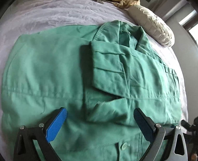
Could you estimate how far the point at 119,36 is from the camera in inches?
6.63

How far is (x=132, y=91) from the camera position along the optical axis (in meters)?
0.130

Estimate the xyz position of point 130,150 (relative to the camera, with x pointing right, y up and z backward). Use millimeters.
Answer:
(59, -131, -98)

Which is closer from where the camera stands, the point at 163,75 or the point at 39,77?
the point at 39,77

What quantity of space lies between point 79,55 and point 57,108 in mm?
89

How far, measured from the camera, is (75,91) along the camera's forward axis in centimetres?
10.9

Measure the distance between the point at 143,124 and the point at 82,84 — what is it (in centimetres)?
9.8

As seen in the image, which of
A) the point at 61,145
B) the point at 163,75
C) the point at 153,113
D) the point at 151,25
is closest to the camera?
the point at 61,145

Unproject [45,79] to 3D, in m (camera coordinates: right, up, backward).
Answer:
(-0.078, 0.003, -0.098)

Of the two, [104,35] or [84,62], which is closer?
[84,62]

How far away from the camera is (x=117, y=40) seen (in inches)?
6.28

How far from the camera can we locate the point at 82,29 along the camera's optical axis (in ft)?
0.460

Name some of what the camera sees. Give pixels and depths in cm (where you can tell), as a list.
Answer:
- cream pillow (153, 24)
- large green jacket (47, 73): 10.1 cm
- beige knitted garment (120, 1)
- window (196, 27)
- lilac bedspread (47, 13)

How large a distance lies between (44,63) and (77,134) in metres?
0.117

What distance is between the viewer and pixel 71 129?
0.296 feet

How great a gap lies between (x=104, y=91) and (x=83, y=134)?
72 millimetres

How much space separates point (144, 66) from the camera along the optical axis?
0.159m

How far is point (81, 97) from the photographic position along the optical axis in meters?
0.110
